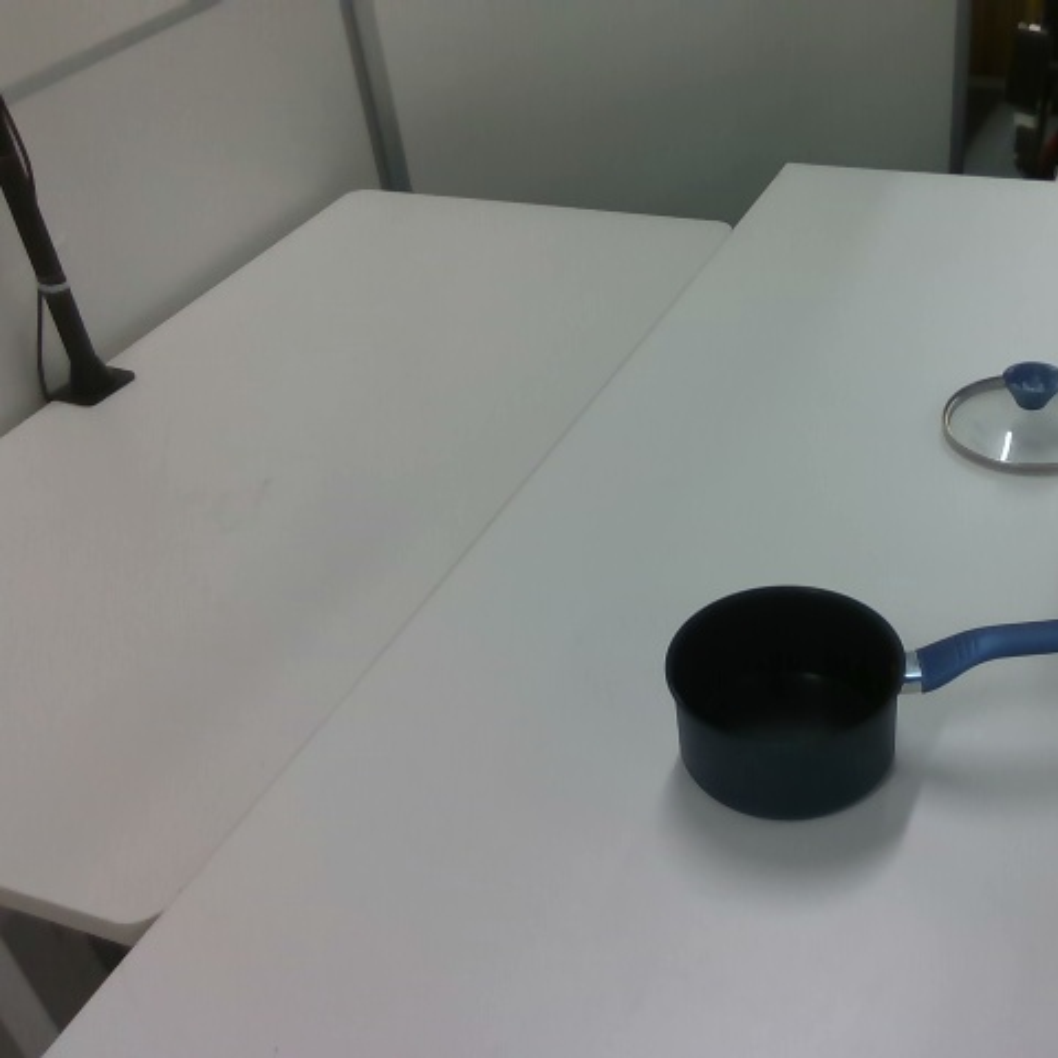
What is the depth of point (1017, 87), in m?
1.03
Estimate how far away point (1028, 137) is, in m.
1.05
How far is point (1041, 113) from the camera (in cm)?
104.3
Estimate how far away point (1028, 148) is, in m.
1.06
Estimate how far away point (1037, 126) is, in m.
1.05
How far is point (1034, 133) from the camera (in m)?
1.05
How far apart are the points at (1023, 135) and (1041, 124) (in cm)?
1.5
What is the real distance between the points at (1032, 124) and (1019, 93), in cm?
3.2
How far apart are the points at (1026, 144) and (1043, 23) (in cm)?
9.0
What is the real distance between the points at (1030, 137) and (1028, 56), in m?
0.06
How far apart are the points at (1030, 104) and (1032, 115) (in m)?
0.02
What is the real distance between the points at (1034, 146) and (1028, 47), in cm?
8.5
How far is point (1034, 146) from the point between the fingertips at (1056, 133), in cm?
5.0
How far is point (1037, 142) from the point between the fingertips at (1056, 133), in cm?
5.1
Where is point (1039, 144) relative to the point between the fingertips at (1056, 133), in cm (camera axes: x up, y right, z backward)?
-2.0, -2.4, 4.0
